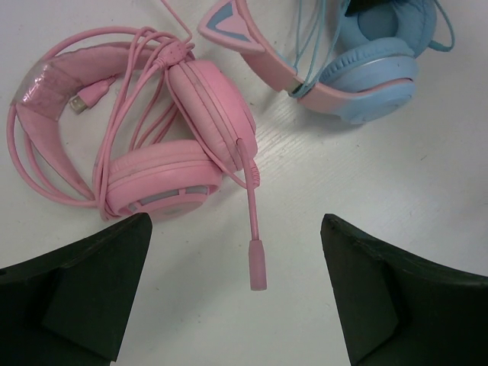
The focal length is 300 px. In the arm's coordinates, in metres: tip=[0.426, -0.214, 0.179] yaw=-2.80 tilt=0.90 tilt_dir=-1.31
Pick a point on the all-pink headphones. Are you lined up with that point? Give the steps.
All-pink headphones: pixel (165, 179)
Going straight down, the gripper lands at: (226, 204)
Gap right in the image: about -0.047 m
Gap up in the image: about 0.023 m
Image right, in the arm's axes = (cos(yaw), sin(yaw)) = (cos(-2.80), sin(-2.80)) = (-0.942, -0.335)
Image up, in the arm's axes = (-sin(yaw), cos(yaw)) = (0.335, -0.942)
Move = gap right * image right + gap up * image up = -0.047 * (-0.942, -0.335) + 0.023 * (0.335, -0.942) = (0.052, -0.006) m
New position = tip + move = (0.426, -0.214) + (0.052, -0.006) = (0.478, -0.220) m
Length of the move = sqrt(0.052^2 + (-0.006)^2) = 0.052 m
Lined up (within 0.02 m)? 0.052 >= 0.02, so no
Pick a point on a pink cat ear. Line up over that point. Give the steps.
Pink cat ear: pixel (223, 26)
Going straight down, the gripper lands at: (226, 204)
Gap right in the image: about -0.004 m
Gap up in the image: about 0.131 m
Image right, in the arm's axes = (cos(yaw), sin(yaw)) = (cos(-2.80), sin(-2.80)) = (-0.942, -0.335)
Image up, in the arm's axes = (-sin(yaw), cos(yaw)) = (0.335, -0.942)
Move = gap right * image right + gap up * image up = -0.004 * (-0.942, -0.335) + 0.131 * (0.335, -0.942) = (0.048, -0.122) m
New position = tip + move = (0.426, -0.214) + (0.048, -0.122) = (0.474, -0.336) m
Length of the move = sqrt(0.048^2 + (-0.122)^2) = 0.131 m
Lined up before moving (within 0.02 m)? 0.131 >= 0.02, so no
